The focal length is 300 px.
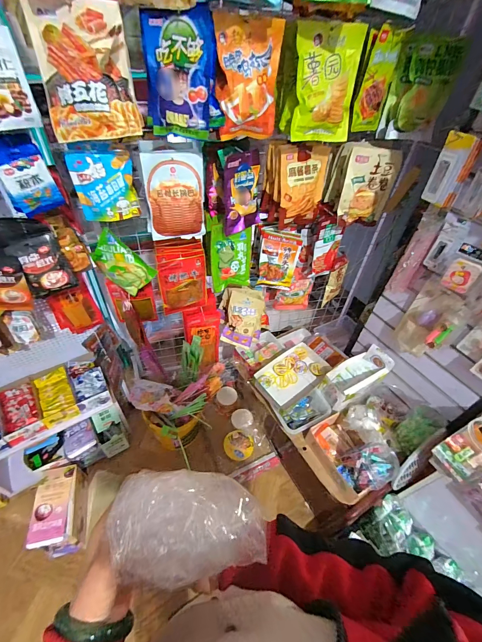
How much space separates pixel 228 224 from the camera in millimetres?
891

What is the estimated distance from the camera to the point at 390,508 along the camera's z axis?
0.95m

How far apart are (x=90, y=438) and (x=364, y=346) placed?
1191 millimetres

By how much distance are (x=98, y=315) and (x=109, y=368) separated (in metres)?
0.22

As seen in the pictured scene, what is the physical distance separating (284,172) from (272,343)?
2.316 feet

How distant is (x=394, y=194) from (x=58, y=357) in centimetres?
148.5

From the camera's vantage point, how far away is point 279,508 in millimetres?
1229

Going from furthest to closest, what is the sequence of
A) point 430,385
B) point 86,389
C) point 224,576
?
point 86,389 > point 430,385 > point 224,576

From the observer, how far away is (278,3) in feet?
1.93

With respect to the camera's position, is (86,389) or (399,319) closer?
(399,319)

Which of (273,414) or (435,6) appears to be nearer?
(435,6)

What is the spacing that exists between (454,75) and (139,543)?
1.21 m

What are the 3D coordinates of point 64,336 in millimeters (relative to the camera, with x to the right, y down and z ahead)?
(-712, 65, 1202)

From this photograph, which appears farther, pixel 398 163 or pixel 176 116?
pixel 398 163

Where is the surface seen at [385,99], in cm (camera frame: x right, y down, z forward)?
(41.7, -64.2, 86.1)

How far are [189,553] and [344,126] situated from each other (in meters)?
0.96

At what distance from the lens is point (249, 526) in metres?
0.29

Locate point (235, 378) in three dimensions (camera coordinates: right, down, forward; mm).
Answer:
(-29, 302, 1560)

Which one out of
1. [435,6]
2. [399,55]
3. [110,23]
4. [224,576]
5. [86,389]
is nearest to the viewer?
[224,576]

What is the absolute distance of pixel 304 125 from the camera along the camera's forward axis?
771mm

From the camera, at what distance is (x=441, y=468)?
2.665 feet

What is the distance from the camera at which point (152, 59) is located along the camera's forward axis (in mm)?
656

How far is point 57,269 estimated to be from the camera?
2.657ft
